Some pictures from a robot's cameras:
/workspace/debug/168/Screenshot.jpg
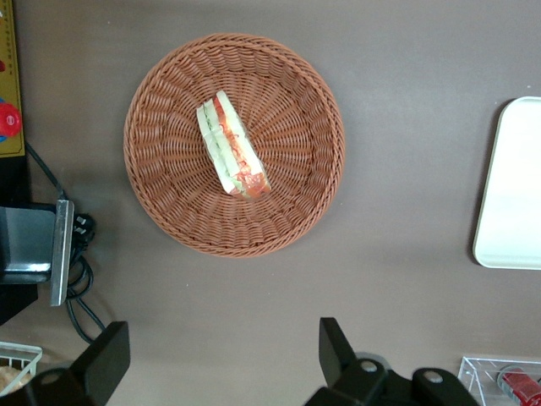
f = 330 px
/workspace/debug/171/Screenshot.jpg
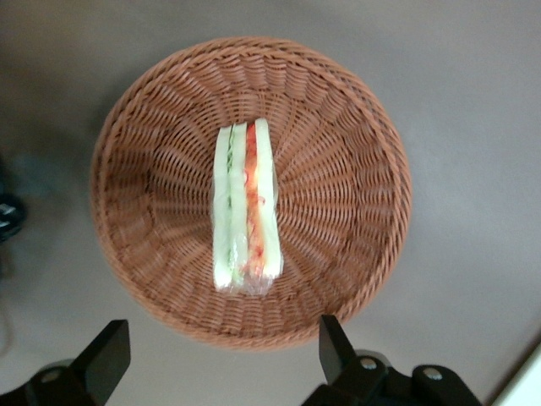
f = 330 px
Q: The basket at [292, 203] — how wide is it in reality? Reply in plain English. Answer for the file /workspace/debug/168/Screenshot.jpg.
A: Side to side, the width of the basket at [292, 203] is about 0.291 meters.
